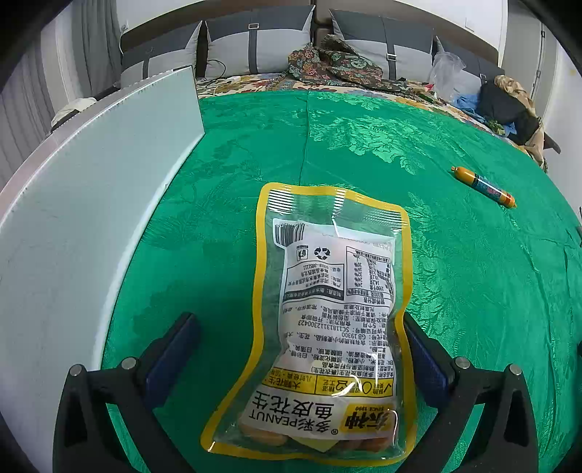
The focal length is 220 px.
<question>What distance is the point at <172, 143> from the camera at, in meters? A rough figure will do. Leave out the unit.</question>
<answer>0.18</answer>
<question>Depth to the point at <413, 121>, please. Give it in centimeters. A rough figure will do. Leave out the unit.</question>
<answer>29</answer>
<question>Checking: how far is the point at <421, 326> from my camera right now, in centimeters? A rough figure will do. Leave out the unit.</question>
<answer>11</answer>
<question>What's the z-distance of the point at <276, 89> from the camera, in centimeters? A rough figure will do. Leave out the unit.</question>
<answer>61</answer>
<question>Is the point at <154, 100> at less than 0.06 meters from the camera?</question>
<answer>No.</answer>
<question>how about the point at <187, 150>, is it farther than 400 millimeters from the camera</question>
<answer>No.</answer>
